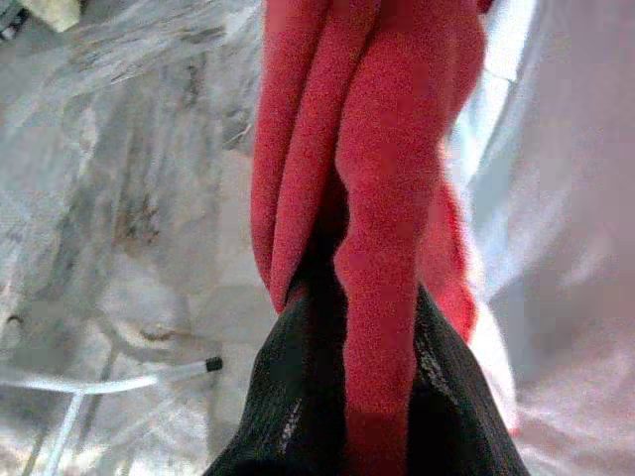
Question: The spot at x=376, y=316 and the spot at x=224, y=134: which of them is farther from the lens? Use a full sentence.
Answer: Between the spot at x=376, y=316 and the spot at x=224, y=134, the more distant from the lens is the spot at x=224, y=134.

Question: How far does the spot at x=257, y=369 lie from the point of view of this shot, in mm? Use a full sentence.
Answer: The spot at x=257, y=369 sits 63 millimeters from the camera.

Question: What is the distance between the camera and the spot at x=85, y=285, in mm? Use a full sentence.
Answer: In camera coordinates, the spot at x=85, y=285 has a depth of 945 millimeters.

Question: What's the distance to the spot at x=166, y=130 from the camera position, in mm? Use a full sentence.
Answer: Looking through the camera, the spot at x=166, y=130 is about 1095 millimeters away.

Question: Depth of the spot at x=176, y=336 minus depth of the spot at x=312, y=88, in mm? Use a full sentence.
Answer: Seen from the camera, the spot at x=176, y=336 lies further off than the spot at x=312, y=88 by about 775 millimeters.

